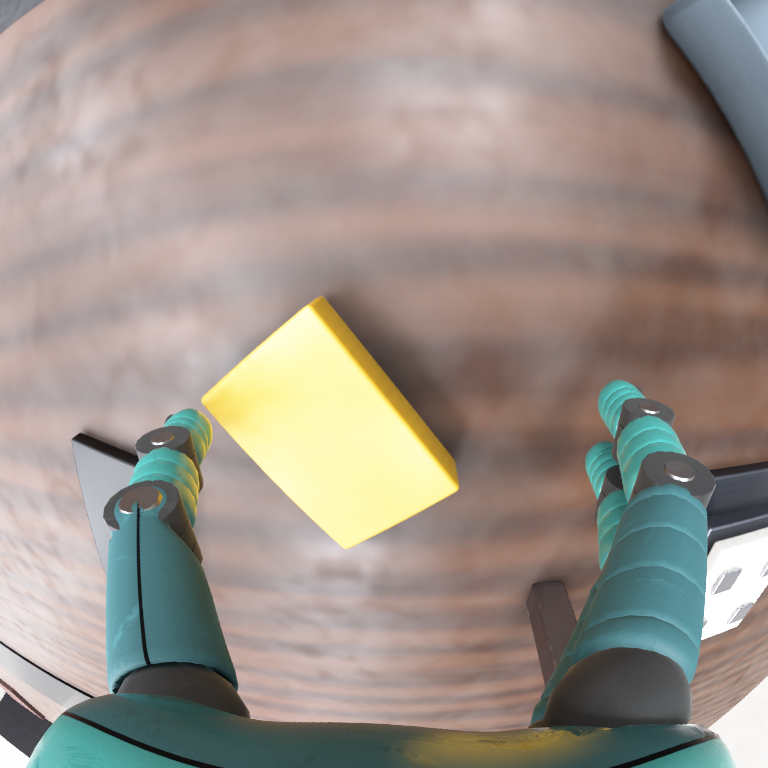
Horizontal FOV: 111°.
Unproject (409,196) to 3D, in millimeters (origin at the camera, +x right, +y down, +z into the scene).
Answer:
(9, -67, 132)

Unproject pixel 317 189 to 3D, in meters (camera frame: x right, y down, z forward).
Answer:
(-0.024, -0.071, 0.132)

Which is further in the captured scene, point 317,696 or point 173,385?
point 317,696

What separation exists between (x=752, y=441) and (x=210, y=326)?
28.9 cm

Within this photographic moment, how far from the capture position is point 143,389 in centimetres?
16.7

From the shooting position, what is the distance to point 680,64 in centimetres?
9.6

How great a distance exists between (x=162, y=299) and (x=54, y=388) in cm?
10.3

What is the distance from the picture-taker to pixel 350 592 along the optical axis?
206 millimetres

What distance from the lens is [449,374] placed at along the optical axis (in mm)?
155

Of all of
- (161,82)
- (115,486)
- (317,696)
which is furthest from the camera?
(317,696)

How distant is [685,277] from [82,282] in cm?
27.6

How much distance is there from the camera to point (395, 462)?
0.146 meters

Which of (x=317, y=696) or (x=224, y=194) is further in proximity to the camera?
(x=317, y=696)

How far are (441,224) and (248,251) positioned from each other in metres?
0.074

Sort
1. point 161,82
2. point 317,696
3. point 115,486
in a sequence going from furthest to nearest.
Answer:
point 317,696 → point 115,486 → point 161,82

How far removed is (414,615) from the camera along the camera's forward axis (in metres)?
0.211

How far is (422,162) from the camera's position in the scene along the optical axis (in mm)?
127

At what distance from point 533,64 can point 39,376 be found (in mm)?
289

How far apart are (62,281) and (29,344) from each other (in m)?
0.053

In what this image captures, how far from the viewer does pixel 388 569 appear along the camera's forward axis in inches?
7.75

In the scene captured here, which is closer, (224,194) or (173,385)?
(224,194)

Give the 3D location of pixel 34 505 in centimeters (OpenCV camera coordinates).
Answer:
(-27.1, 9.4, 21.4)

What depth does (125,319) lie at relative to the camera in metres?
0.155
